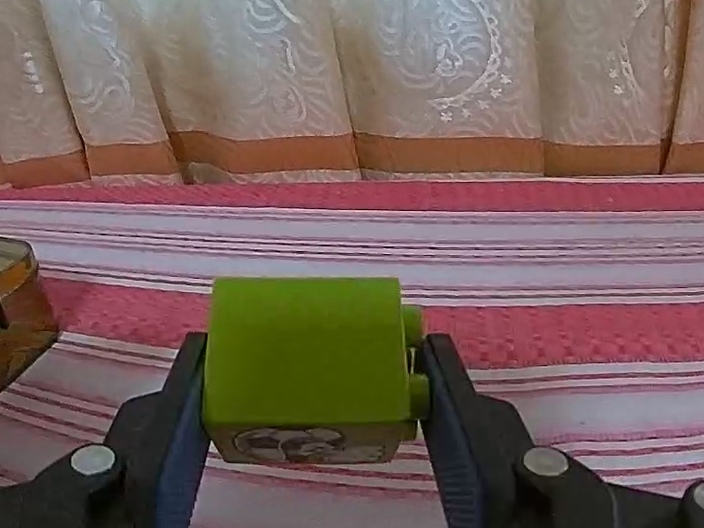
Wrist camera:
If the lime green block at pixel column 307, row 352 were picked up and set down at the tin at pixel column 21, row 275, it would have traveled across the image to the left.
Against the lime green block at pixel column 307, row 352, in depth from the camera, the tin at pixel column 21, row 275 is farther.
